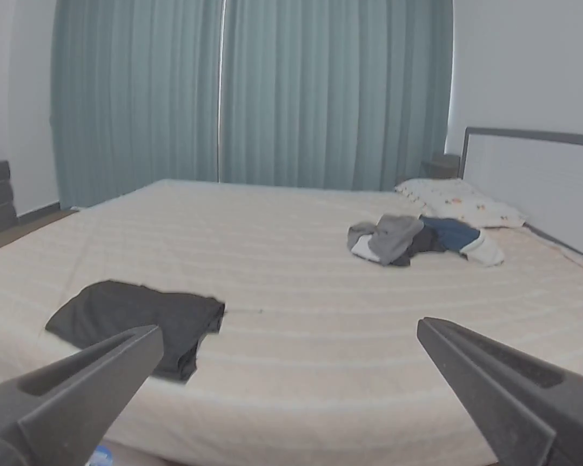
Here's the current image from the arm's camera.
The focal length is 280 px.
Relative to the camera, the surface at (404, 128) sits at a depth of 1870 mm.
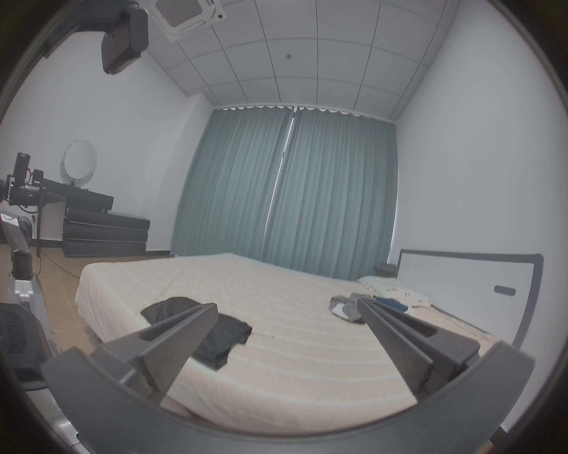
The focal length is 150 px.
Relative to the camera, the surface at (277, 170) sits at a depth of 2121 mm.
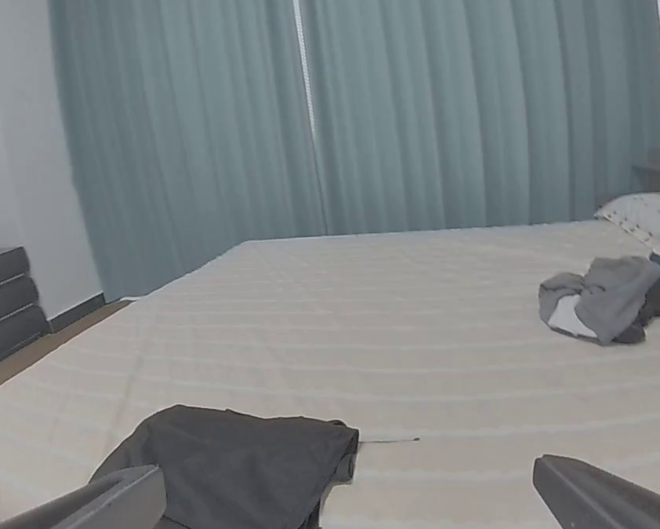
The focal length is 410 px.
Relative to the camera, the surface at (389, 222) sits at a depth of 1967 mm.
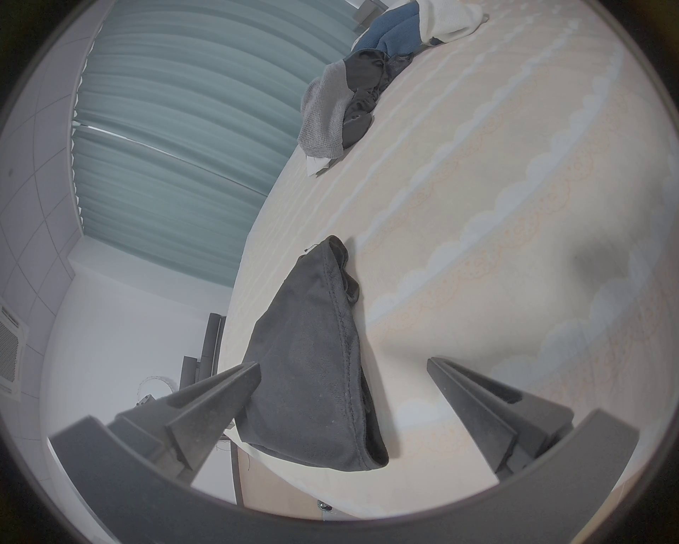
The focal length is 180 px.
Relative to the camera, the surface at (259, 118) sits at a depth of 1071 mm.
